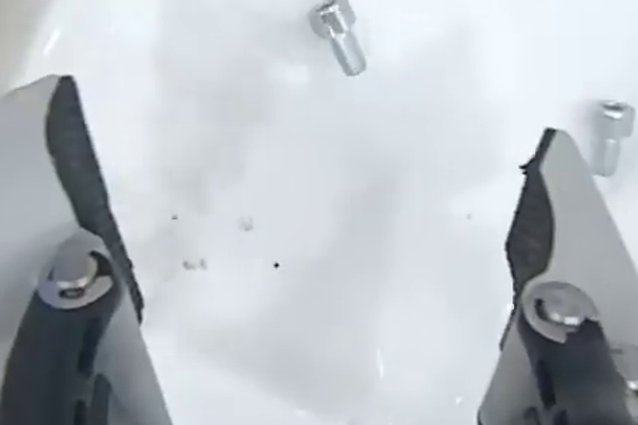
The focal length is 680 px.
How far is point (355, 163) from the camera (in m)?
0.207
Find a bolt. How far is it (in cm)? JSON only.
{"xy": [328, 17], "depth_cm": 19.7}
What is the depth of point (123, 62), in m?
0.199
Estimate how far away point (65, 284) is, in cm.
8.9
